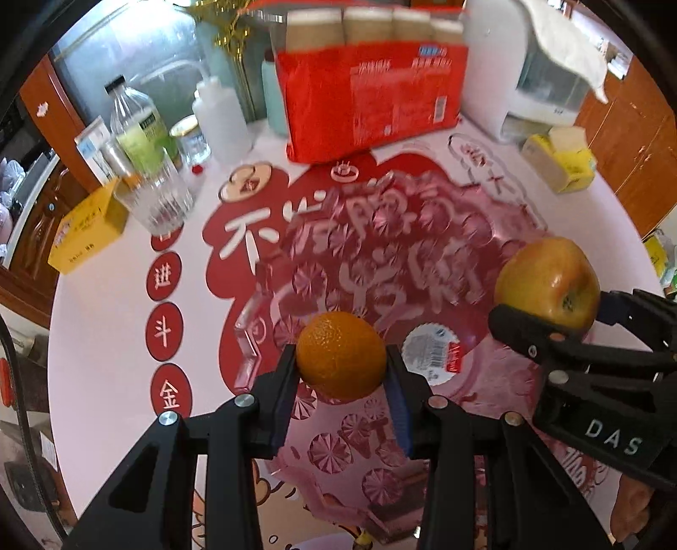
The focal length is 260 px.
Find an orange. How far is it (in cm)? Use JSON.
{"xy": [339, 350], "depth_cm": 9.7}
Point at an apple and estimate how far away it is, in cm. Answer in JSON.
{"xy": [551, 281], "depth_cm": 9.1}
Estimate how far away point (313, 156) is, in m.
0.288
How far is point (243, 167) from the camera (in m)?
0.315
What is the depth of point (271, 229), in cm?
26.7
